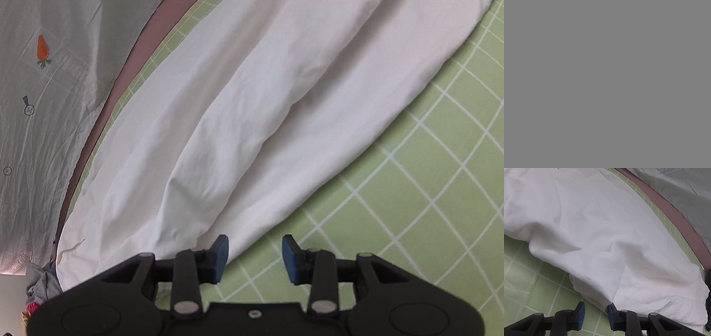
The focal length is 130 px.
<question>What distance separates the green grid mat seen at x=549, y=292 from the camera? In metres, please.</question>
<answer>0.162 m.</answer>
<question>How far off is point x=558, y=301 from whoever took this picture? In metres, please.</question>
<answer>0.164 m.</answer>
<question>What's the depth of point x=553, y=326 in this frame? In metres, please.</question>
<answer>0.068 m.</answer>
